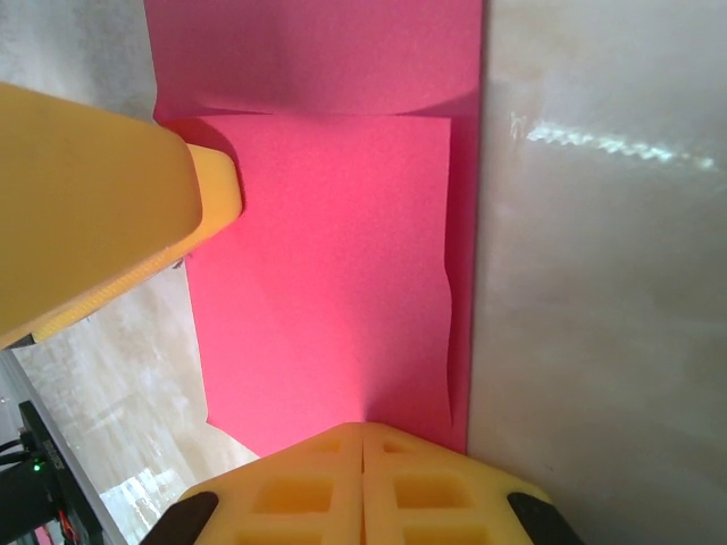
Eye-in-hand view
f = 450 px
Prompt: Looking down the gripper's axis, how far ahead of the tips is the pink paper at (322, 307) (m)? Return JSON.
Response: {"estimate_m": 0.010}

